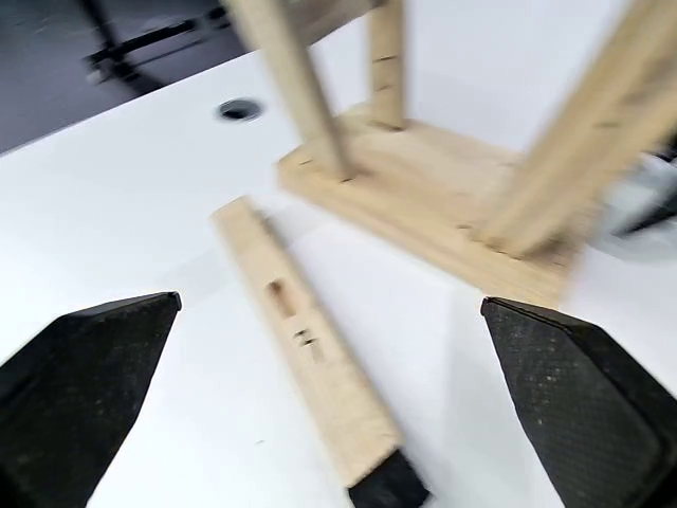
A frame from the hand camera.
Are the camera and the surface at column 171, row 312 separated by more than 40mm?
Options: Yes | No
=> Yes
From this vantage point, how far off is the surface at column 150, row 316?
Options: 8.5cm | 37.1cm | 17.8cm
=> 8.5cm
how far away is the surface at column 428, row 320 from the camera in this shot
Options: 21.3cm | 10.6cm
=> 21.3cm
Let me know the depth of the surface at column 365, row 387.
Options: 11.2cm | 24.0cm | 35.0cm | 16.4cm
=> 16.4cm
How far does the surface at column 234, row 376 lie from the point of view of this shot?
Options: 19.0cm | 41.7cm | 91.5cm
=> 19.0cm
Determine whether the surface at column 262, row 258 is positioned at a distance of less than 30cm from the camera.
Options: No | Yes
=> Yes
